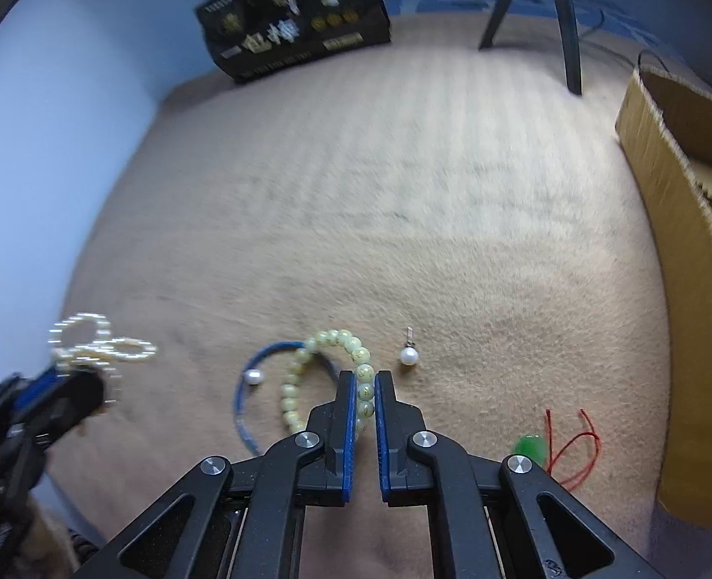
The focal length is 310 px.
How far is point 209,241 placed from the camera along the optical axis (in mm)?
226

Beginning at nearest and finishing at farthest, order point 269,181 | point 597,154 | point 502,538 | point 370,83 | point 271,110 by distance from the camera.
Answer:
point 502,538 < point 597,154 < point 269,181 < point 370,83 < point 271,110

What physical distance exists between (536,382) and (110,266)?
16.69 inches

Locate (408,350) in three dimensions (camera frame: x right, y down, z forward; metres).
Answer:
(0.025, 0.029, 0.141)

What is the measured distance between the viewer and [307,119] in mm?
252

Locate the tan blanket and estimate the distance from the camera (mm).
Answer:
(420, 193), 178 mm

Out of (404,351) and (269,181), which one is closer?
(404,351)

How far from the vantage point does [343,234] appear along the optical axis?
0.184m

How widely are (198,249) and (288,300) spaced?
0.363ft

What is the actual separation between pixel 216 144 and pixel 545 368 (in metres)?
0.364

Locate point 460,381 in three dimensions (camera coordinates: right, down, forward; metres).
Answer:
(0.048, 0.042, 0.131)

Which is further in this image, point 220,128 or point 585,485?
point 220,128

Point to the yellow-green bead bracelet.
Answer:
[320,348]

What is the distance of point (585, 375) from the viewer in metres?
0.110

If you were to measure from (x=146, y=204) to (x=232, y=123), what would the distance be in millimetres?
142

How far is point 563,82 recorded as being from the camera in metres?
0.186

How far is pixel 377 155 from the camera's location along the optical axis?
203 mm

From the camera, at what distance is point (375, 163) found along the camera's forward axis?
20.0cm

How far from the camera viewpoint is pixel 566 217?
0.464ft
